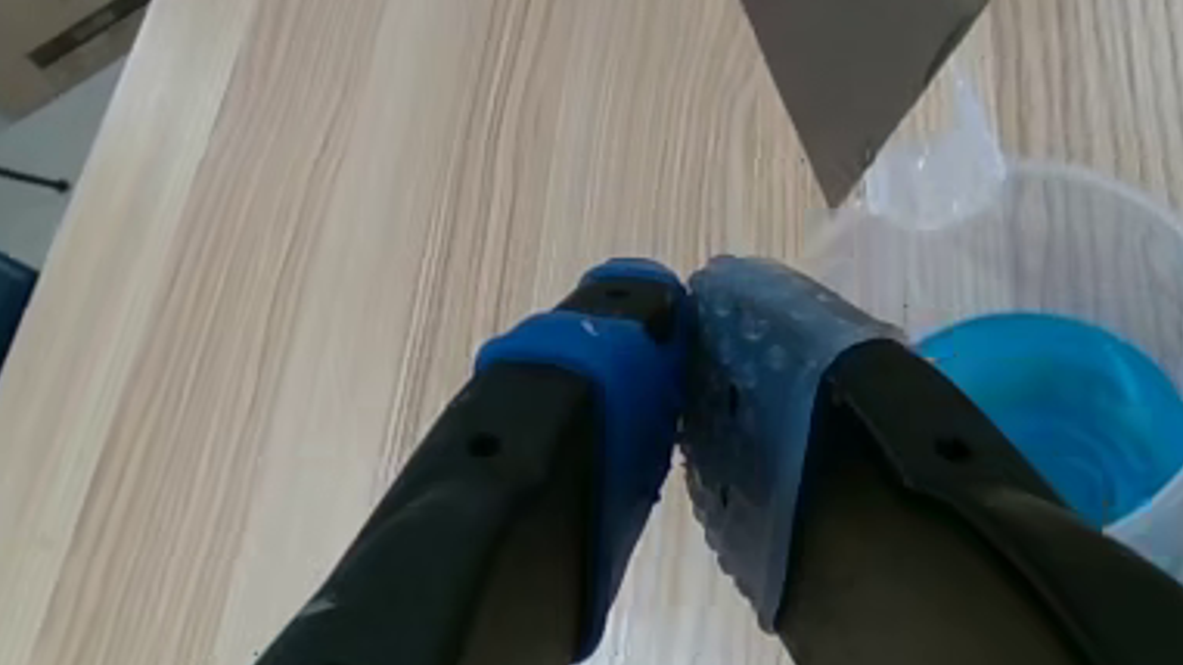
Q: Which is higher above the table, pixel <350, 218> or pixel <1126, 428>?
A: pixel <1126, 428>
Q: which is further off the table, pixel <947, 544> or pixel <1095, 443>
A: pixel <947, 544>
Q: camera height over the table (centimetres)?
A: 30.3
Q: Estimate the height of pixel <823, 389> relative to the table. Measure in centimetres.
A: 21.0
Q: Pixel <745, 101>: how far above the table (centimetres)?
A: 0.0
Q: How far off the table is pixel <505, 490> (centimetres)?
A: 23.0
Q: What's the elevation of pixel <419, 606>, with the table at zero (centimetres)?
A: 23.9
